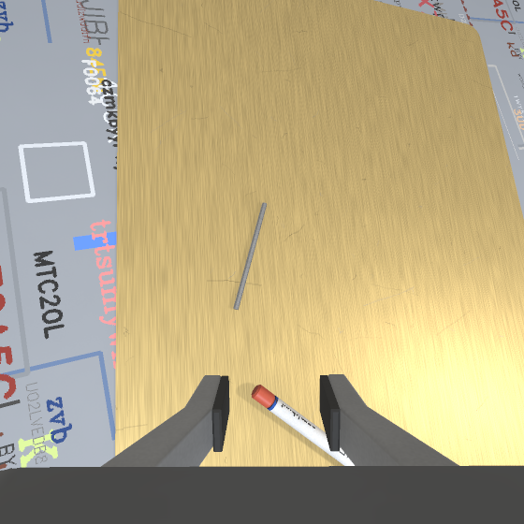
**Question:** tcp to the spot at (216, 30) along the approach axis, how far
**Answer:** 0.166 metres

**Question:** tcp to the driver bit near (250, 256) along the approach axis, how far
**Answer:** 0.113 metres

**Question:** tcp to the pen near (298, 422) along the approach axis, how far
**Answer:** 0.082 metres

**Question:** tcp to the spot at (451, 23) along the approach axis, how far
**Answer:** 0.253 metres

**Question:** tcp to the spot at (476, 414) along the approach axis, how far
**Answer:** 0.126 metres

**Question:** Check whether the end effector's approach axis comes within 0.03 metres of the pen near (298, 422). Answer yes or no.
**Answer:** No

